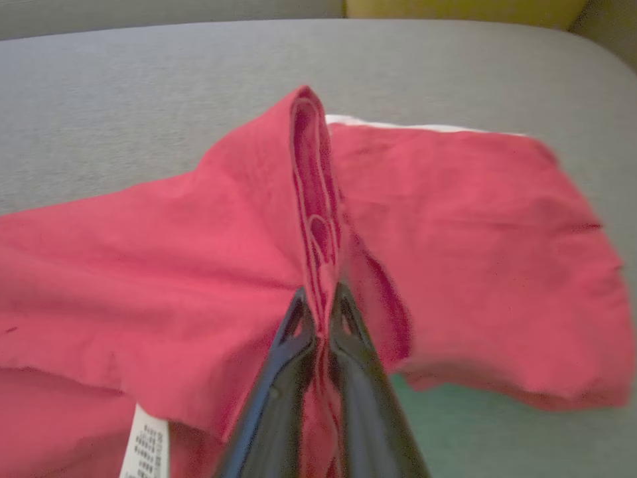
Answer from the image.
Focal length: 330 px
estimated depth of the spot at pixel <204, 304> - 6in
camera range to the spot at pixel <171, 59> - 12in
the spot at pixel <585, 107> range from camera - 10in
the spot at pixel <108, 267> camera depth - 7in
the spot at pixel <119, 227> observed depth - 7in
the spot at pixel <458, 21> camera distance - 13in
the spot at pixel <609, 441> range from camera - 6in
